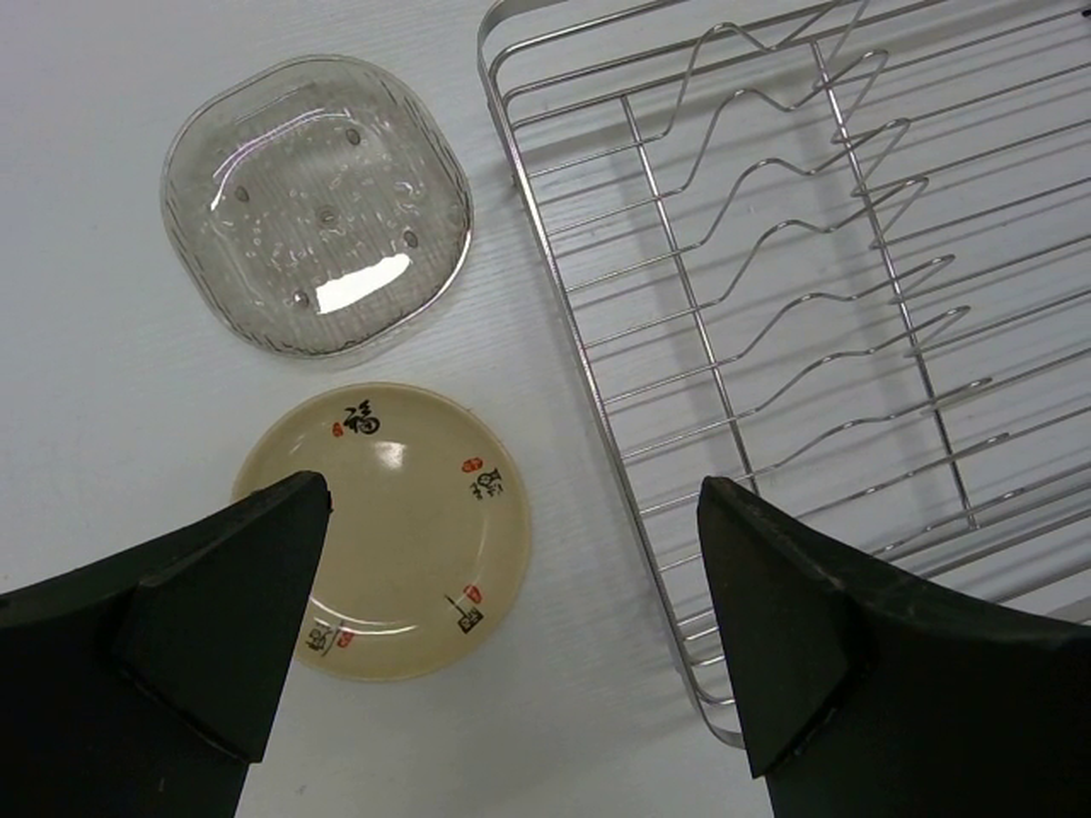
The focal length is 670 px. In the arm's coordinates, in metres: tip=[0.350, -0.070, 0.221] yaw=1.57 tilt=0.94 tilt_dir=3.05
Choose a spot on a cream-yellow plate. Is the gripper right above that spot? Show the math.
Cream-yellow plate: pixel (427, 554)
Spot straight below the gripper: (480, 466)
Offset right in the image ≈ -0.028 m
Offset up in the image ≈ -0.046 m
Image right, in the arm's axes = (cos(yaw), sin(yaw)) = (cos(1.57), sin(1.57)) = (0.001, 1.000)
Image up, in the arm's axes = (-sin(yaw), cos(yaw)) = (-1.000, 0.001)
Move = offset right × image right + offset up × image up = -0.028 × (0.001, 1.000) + (-0.046) × (-1.000, 0.001) = (0.046, -0.028) m
Goal = tip + move = (0.350, -0.070) + (0.046, -0.028) = (0.396, -0.098) m
Length of the move = √(0.046² + (-0.028)²) = 0.054 m
Lined up (within 0.02 m)? 0.054 ≥ 0.02, so no
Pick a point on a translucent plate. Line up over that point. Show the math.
Translucent plate: pixel (319, 212)
Spot straight below the gripper: (480, 466)
Offset right in the image ≈ -0.085 m
Offset up in the image ≈ 0.133 m
Image right, in the arm's axes = (cos(yaw), sin(yaw)) = (cos(1.57), sin(1.57)) = (0.001, 1.000)
Image up, in the arm's axes = (-sin(yaw), cos(yaw)) = (-1.000, 0.001)
Move = offset right × image right + offset up × image up = -0.085 × (0.001, 1.000) + 0.133 × (-1.000, 0.001) = (-0.133, -0.085) m
Goal = tip + move = (0.350, -0.070) + (-0.133, -0.085) = (0.217, -0.155) m
Length of the move = √((-0.133)² + (-0.085)²) = 0.158 m
Lined up already (within 0.02 m)? 0.158 ≥ 0.02, so no
